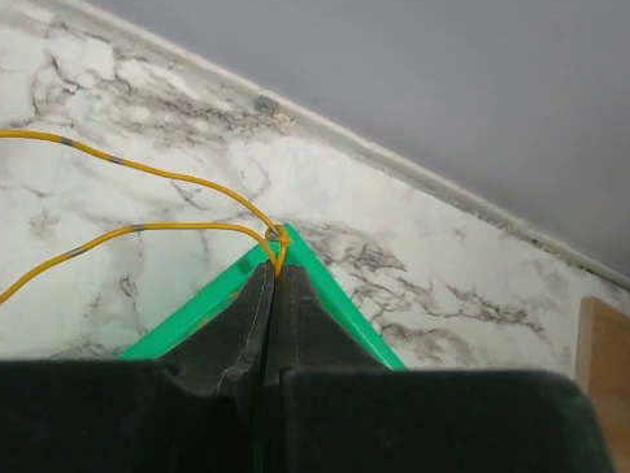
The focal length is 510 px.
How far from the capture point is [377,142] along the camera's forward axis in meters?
0.419

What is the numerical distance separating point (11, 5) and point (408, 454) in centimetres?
39.1

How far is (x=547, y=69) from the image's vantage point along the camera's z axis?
0.314m

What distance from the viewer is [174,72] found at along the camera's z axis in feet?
1.175

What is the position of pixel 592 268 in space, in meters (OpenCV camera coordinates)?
(0.265, 0.030, 0.490)

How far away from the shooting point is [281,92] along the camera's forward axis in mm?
392

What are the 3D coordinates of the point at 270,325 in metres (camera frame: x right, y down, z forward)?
(-0.009, 0.017, 0.099)

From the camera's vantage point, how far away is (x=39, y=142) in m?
0.305

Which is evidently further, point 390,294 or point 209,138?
point 390,294

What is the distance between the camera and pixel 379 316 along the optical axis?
37.4 cm

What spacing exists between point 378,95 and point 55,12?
0.759 ft

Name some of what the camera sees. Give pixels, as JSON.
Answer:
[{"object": "thin yellow wire", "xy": [88, 150]}]

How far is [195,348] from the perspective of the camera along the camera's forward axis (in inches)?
3.36

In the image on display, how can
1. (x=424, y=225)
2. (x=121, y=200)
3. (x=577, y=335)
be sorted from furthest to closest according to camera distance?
(x=577, y=335) → (x=424, y=225) → (x=121, y=200)

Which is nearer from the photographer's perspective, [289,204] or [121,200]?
[121,200]

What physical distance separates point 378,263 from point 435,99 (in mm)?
126

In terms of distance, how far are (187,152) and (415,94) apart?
165 millimetres

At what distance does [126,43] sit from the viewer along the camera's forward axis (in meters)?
0.349
